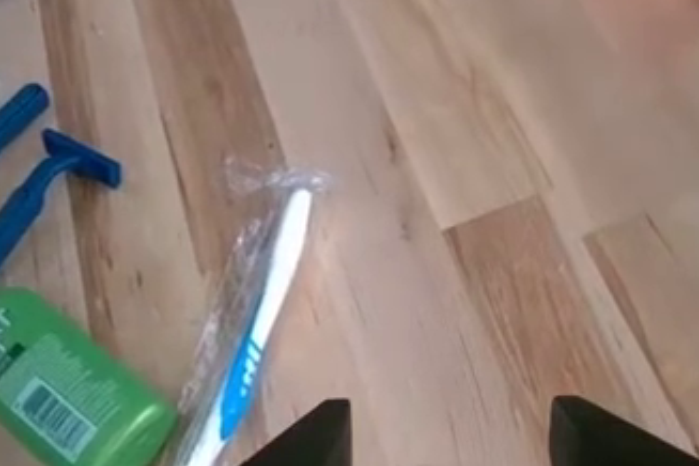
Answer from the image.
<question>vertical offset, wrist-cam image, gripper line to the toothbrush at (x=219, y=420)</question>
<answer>down by 5.7 cm</answer>
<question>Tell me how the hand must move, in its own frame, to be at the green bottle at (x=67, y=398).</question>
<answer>left by 11.4 cm, down by 4.8 cm and forward by 9.5 cm</answer>
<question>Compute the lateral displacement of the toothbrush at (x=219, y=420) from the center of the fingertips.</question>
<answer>left by 6.8 cm</answer>
